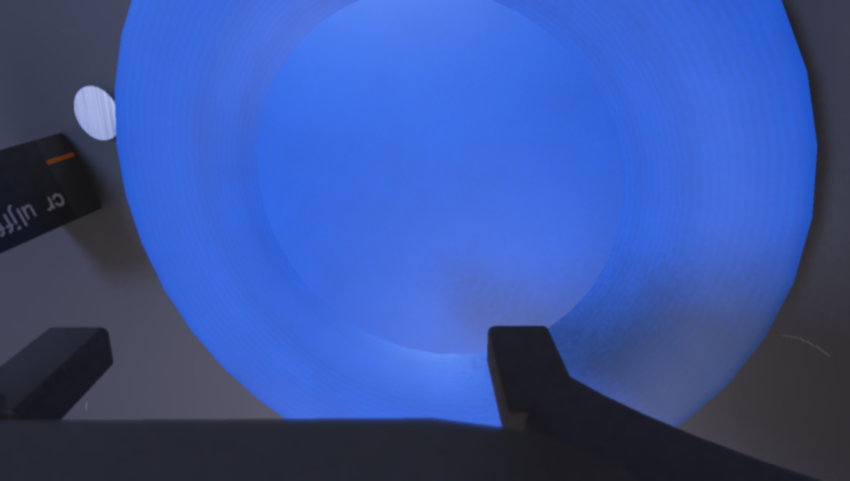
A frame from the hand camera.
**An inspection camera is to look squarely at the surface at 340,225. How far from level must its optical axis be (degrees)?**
90 degrees

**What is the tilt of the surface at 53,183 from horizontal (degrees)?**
90 degrees

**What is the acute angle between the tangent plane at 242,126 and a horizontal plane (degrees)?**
21 degrees

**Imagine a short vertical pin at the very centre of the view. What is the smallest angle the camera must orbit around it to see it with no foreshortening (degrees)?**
62 degrees

